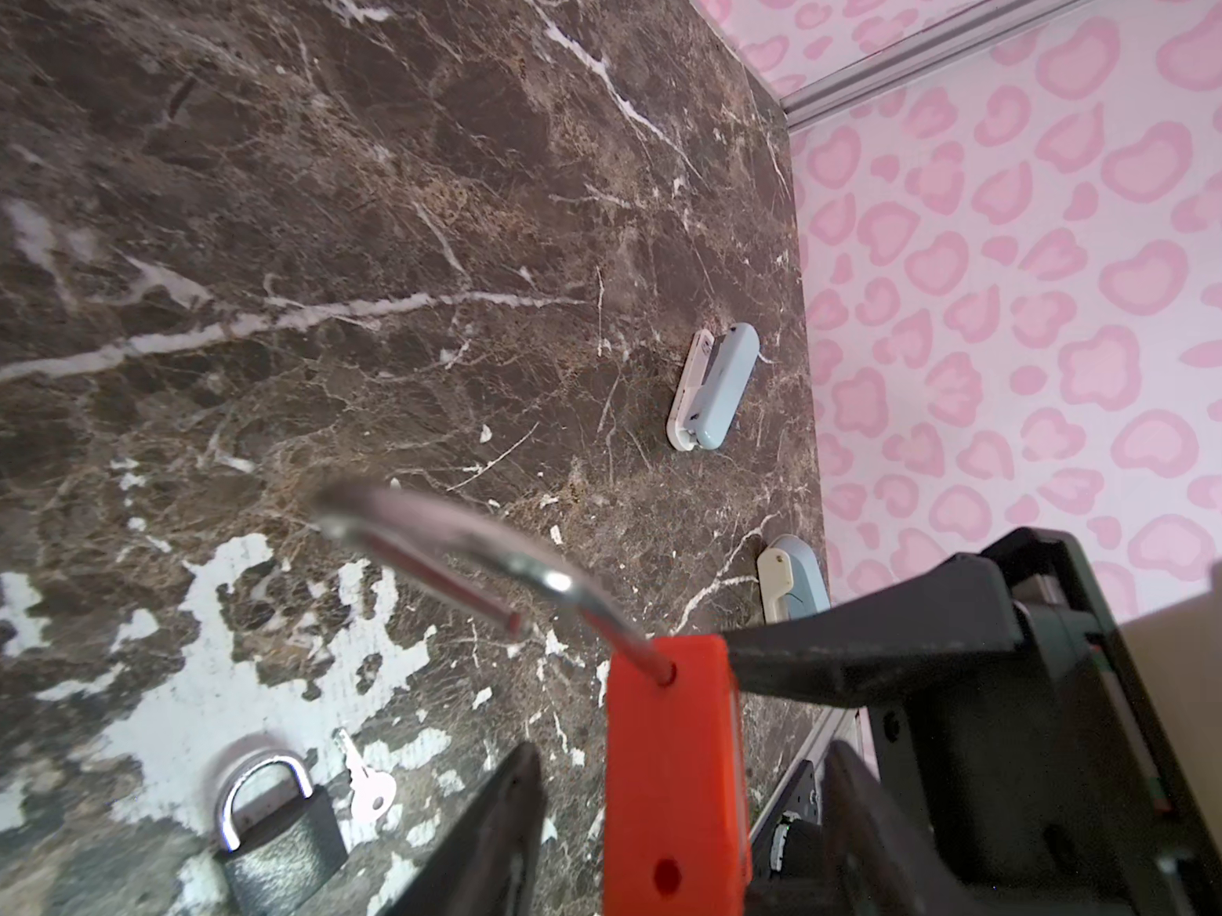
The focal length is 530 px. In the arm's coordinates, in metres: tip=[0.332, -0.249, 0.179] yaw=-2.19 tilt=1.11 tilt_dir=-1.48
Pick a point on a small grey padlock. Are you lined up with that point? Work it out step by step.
Small grey padlock: pixel (288, 853)
Going straight down, the gripper lands at: (264, 669)
Gap right in the picture ≈ 0.008 m
Gap up in the picture ≈ -0.057 m
Picture right, in the arm's axes = (cos(yaw), sin(yaw)) = (cos(-2.19), sin(-2.19)) = (-0.580, -0.814)
Picture up, in the arm's axes = (-sin(yaw), cos(yaw)) = (0.814, -0.580)
Move = gap right * picture right + gap up * picture up = 0.008 * (-0.580, -0.814) + (-0.057) * (0.814, -0.580) = (-0.051, 0.027) m
Goal = tip + move = (0.332, -0.249) + (-0.051, 0.027) = (0.281, -0.222) m
Length of the move = sqrt((-0.051)^2 + 0.027^2) = 0.058 m
Lined up (within 0.02 m)? 0.058 >= 0.02, so no
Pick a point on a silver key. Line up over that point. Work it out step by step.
Silver key: pixel (371, 785)
Going straight down, the gripper lands at: (264, 669)
Gap right in the picture ≈ 0.041 m
Gap up in the picture ≈ -0.049 m
Picture right, in the arm's axes = (cos(yaw), sin(yaw)) = (cos(-2.19), sin(-2.19)) = (-0.580, -0.814)
Picture up, in the arm's axes = (-sin(yaw), cos(yaw)) = (0.814, -0.580)
Move = gap right * picture right + gap up * picture up = 0.041 * (-0.580, -0.814) + (-0.049) * (0.814, -0.580) = (-0.064, -0.005) m
Goal = tip + move = (0.332, -0.249) + (-0.064, -0.005) = (0.268, -0.254) m
Length of the move = sqrt((-0.064)^2 + (-0.005)^2) = 0.064 m
Lined up to begin with (within 0.02 m)? 0.064 >= 0.02, so no
